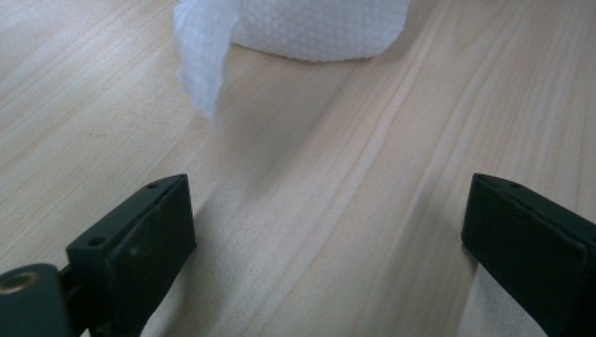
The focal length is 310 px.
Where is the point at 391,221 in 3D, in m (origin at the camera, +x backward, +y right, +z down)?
(-0.104, 0.032, 0.018)

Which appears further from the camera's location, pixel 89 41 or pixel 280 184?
pixel 89 41

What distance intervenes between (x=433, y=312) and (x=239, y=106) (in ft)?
0.33

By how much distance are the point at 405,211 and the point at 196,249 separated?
0.236 feet

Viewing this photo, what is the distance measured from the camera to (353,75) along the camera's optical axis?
13.5 cm

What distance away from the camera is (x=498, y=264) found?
0.07m

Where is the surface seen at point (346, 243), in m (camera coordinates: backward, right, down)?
(-0.100, 0.016, 0.025)

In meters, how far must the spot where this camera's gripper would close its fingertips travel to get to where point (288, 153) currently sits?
0.02

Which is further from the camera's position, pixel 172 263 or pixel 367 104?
pixel 367 104

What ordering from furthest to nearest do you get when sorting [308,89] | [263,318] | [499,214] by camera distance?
[308,89], [263,318], [499,214]

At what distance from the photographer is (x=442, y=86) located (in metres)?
0.13

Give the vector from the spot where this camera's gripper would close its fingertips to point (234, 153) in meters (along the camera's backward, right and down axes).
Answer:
(-0.002, -0.034, -0.013)

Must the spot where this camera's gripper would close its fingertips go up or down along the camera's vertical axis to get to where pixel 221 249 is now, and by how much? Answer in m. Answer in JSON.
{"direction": "down", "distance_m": 0.019}

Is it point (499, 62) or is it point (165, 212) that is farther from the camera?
point (499, 62)

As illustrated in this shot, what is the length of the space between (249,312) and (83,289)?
0.155 ft

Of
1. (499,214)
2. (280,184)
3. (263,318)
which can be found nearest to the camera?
(499,214)

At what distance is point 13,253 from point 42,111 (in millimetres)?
58

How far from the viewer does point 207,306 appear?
9.1 cm

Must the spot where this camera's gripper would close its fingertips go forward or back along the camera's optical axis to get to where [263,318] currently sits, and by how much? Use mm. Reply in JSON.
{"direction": "back", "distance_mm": 24}

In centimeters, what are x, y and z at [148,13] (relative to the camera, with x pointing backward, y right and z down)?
(-15.2, -7.6, -7.8)

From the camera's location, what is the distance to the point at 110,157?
4.48 inches

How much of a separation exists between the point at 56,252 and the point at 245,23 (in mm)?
110

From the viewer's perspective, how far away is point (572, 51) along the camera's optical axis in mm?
145

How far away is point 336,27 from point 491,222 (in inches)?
3.73

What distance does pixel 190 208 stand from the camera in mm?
86

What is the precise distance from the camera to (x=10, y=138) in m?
0.12

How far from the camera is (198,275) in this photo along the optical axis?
95mm
